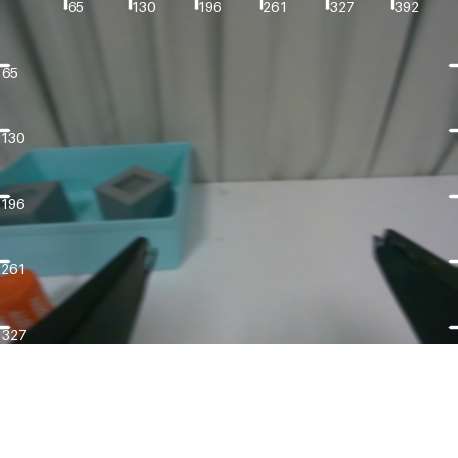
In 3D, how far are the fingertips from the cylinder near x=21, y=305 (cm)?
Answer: 32.5
